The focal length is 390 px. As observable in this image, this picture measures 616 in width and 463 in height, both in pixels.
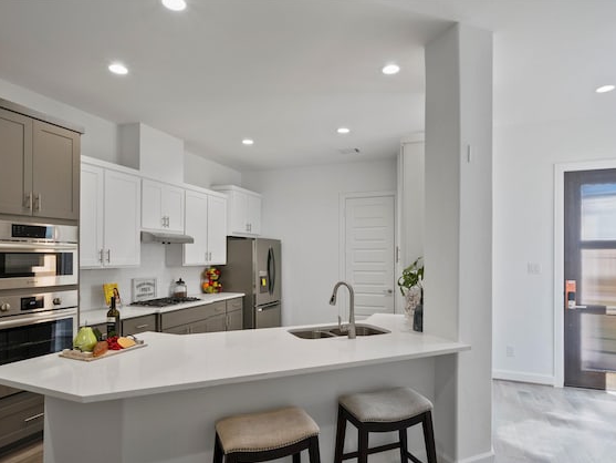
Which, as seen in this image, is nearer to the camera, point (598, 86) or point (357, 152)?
point (598, 86)

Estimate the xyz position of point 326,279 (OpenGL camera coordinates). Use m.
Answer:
(0.28, -0.72, -5.76)

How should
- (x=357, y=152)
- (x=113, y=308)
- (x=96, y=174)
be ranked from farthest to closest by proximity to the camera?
(x=357, y=152) → (x=96, y=174) → (x=113, y=308)

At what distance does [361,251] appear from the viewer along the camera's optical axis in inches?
222

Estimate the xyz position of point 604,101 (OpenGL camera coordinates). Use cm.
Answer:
(262, 115, -338)

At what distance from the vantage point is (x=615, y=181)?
147 inches

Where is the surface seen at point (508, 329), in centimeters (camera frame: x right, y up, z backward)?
(211, -103, -403)

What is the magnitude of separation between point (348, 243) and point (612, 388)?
3.35 metres

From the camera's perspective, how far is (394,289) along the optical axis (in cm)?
524

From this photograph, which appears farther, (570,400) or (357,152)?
(357,152)

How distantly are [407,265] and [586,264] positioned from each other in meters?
1.84

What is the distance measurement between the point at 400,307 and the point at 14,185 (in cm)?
392

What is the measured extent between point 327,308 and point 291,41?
408 cm

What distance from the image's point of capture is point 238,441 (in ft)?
5.09

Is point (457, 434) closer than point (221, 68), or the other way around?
point (457, 434)

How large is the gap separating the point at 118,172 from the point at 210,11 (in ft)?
6.49

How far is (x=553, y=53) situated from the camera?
2.55 meters

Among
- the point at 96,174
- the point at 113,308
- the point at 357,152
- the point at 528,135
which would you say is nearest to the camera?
the point at 113,308

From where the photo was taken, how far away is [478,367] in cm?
229

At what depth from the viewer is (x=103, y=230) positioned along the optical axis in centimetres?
338

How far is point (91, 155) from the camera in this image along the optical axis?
12.0ft

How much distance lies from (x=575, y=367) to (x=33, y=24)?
5.20 metres

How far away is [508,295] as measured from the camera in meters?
4.04
